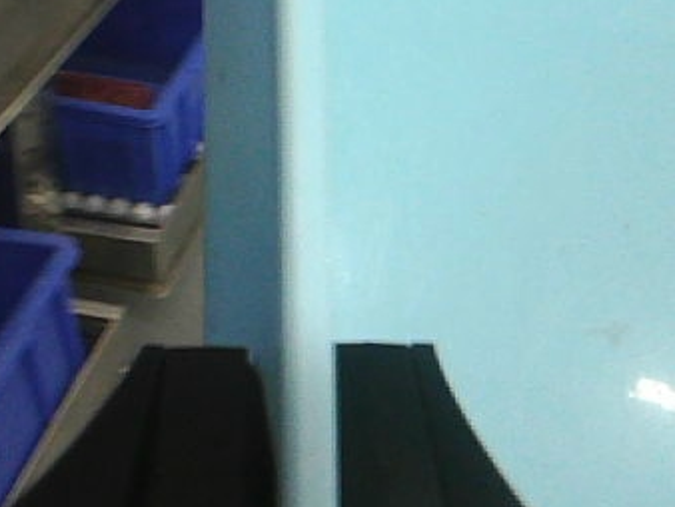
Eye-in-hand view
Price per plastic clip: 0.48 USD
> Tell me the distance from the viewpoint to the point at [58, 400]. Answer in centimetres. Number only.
101.8
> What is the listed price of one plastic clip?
0.48 USD per clip
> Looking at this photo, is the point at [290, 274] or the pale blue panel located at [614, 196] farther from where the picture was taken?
pale blue panel located at [614, 196]
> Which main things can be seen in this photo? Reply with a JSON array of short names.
["pale blue panel", "dark blue crates", "black gripper fingers", "row of small white round objects"]
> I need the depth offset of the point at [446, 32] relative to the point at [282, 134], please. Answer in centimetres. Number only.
12.4
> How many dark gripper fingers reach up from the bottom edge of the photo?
There are two dark gripper fingers.
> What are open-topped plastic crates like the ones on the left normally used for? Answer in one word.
Storage
